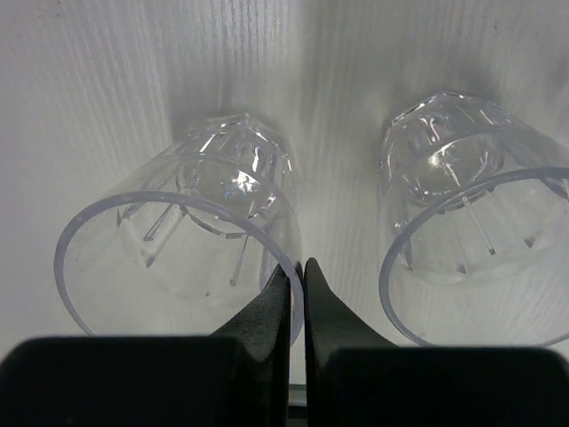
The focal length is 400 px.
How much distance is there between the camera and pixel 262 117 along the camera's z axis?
19.4cm

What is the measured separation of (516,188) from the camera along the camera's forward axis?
0.189 metres

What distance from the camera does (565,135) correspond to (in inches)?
7.33

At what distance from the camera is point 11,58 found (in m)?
0.187

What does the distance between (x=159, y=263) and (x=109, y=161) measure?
7.2 centimetres

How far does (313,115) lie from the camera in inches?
7.53

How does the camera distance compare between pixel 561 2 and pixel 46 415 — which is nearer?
pixel 46 415

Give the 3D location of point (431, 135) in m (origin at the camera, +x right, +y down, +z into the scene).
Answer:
(0.067, -0.036, 0.179)

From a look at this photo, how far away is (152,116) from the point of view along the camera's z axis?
0.198m

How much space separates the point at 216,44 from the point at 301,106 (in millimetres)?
47

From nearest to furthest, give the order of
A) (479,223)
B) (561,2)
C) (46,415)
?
(46,415), (561,2), (479,223)

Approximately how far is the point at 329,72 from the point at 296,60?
16 mm

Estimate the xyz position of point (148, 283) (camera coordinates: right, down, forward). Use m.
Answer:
(-0.059, 0.030, 0.173)

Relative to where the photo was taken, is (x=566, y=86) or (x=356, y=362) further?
(x=566, y=86)

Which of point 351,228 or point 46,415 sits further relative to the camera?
point 351,228

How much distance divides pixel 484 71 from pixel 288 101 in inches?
3.52

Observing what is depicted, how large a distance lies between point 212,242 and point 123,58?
0.094 meters

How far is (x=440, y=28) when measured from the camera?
165 mm

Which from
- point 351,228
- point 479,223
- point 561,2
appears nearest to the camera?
point 561,2

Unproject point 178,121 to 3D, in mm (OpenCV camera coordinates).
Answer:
(-52, -45, 199)

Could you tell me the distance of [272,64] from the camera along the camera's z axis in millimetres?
179

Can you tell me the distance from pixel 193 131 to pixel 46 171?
9.1 centimetres

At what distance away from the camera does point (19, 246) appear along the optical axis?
0.257 meters
